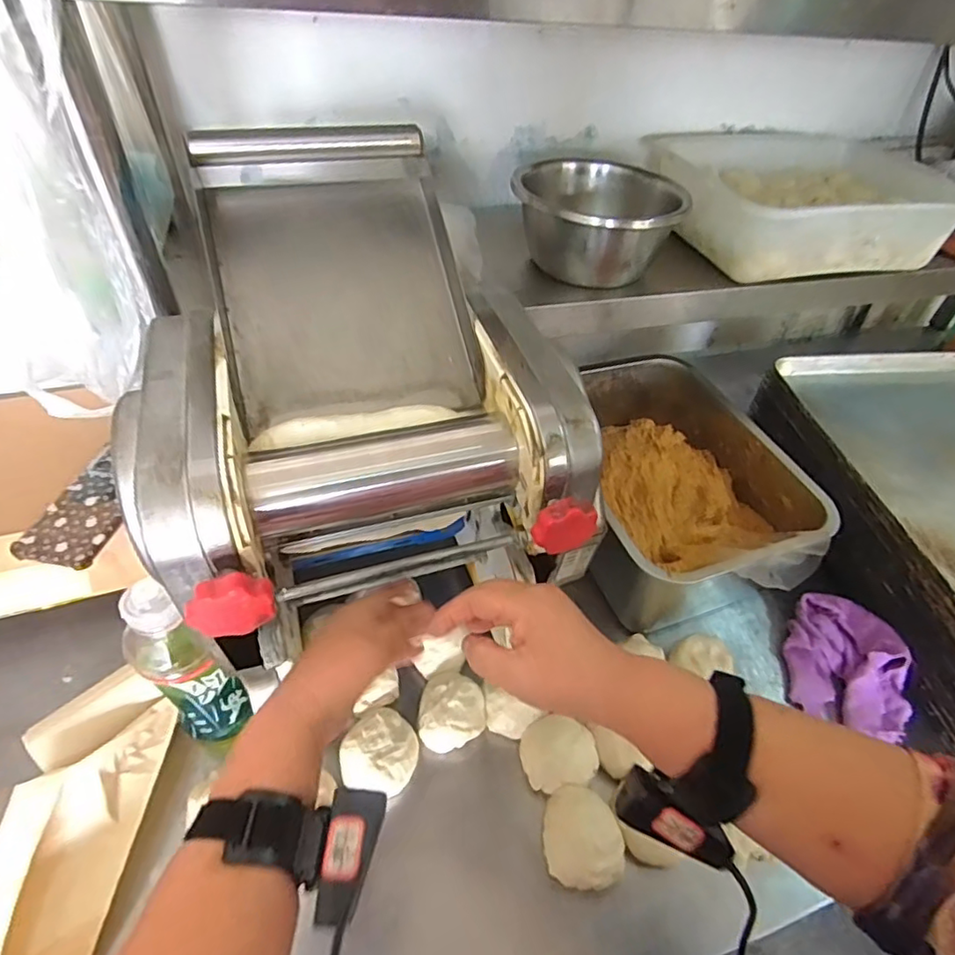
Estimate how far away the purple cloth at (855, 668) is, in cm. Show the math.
Endpoints: (782, 656), (910, 703)
Physical span ≈ 15.5 cm
Span in pixels = sqrt((910 - 782)^2 + (703 - 656)^2) = 136 px
Focal length ≈ 580 px
Distance = focal length * physical span / span in pixels = 580 * 15.5 / 136 = 66.1 cm
